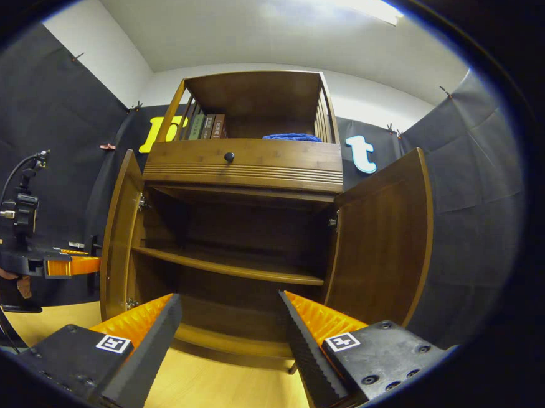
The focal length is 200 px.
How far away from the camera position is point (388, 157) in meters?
1.105

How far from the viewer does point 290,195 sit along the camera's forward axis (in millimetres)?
474

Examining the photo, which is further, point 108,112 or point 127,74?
point 127,74

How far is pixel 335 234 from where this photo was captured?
1.432 ft

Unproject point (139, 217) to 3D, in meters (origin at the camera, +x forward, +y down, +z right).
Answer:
(0.492, 0.048, -0.386)

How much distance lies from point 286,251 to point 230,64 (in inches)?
89.98

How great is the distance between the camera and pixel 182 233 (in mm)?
767

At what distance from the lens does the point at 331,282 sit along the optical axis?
1.312 feet

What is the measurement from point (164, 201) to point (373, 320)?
69.6 centimetres

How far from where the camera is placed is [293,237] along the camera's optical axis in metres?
0.797

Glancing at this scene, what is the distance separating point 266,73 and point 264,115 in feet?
0.942

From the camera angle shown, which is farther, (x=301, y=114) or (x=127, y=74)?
(x=127, y=74)

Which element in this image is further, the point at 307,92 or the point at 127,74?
the point at 127,74

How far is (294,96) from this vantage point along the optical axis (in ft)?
2.534

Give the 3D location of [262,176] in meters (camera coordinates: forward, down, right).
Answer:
(0.475, -0.074, -0.023)

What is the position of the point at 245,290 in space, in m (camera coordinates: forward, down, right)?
(0.764, 0.415, -0.096)

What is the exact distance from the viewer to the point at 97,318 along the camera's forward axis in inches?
15.12

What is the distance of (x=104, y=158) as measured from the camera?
33.49 inches

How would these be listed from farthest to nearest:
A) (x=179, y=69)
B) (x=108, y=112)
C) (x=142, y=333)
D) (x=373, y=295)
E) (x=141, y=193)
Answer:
1. (x=179, y=69)
2. (x=108, y=112)
3. (x=141, y=193)
4. (x=373, y=295)
5. (x=142, y=333)

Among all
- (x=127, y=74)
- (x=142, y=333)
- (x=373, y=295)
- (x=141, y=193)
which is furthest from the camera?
(x=127, y=74)

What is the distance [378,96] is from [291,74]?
67.52 inches

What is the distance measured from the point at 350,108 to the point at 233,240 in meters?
1.630

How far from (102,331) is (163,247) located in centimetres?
65.2
